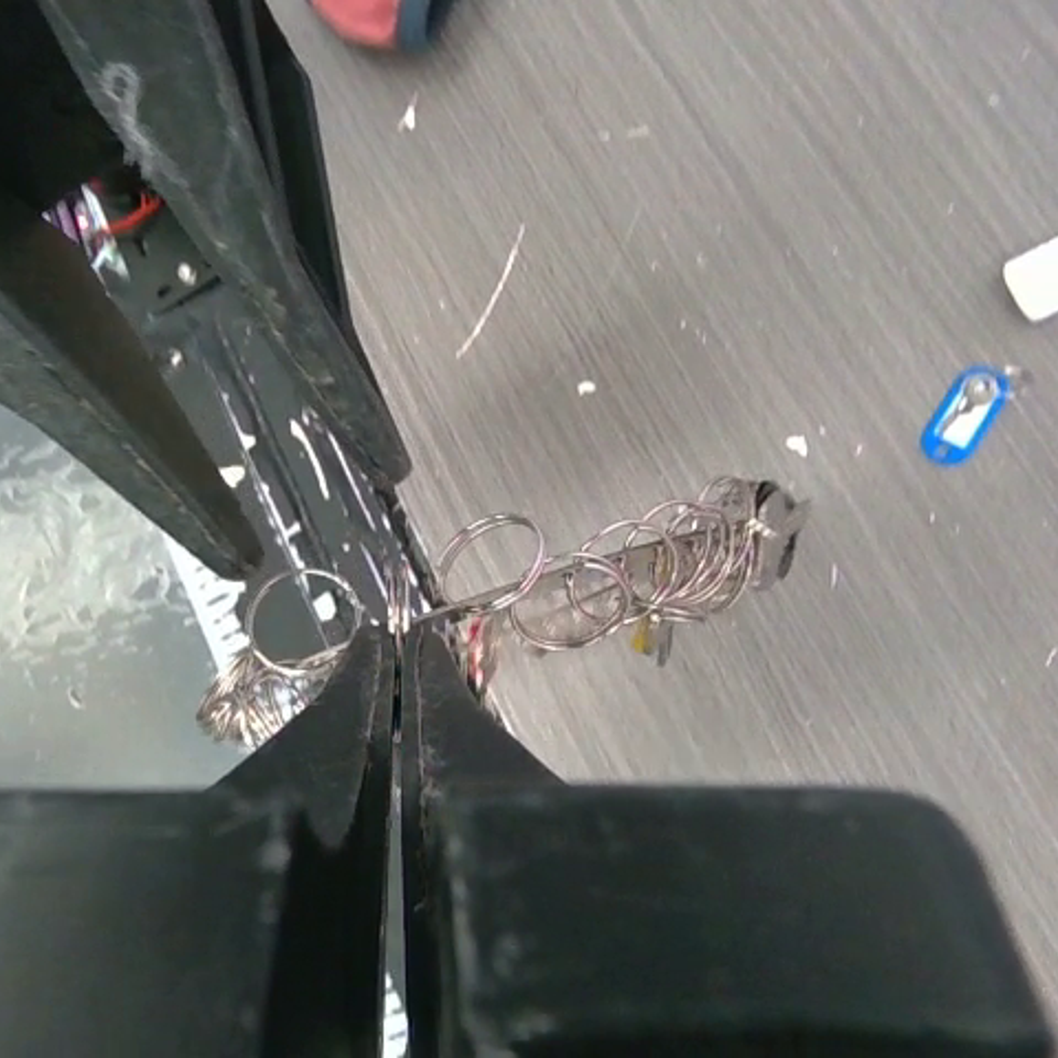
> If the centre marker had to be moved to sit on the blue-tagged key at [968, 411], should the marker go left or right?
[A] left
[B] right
B
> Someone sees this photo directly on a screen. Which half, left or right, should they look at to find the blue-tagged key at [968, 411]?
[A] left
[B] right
B
